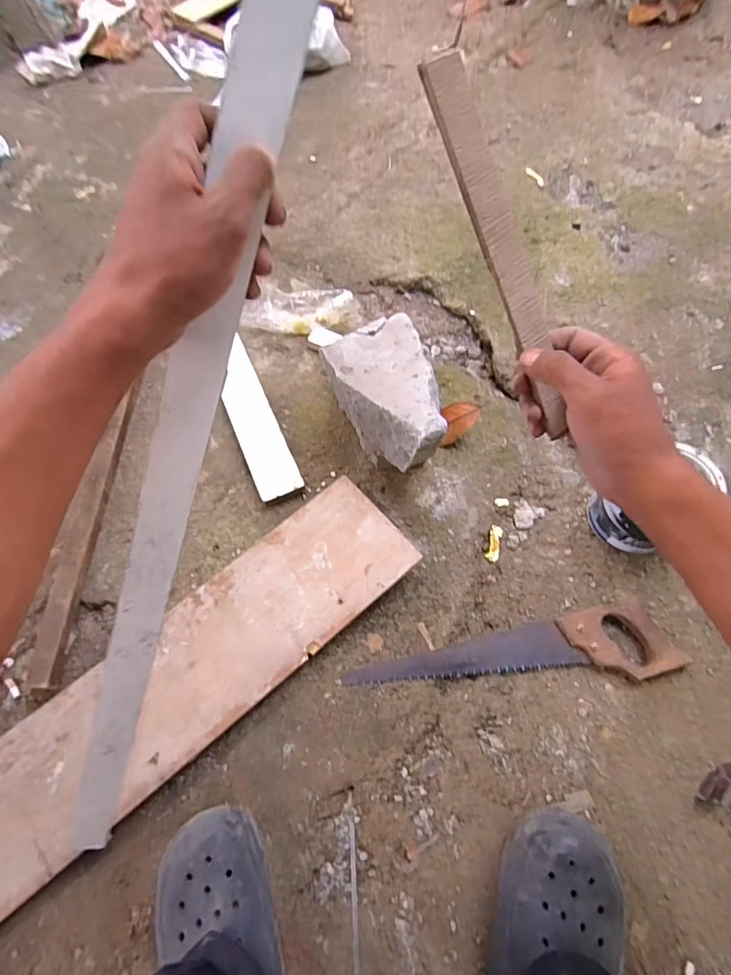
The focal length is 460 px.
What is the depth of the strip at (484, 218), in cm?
29.6
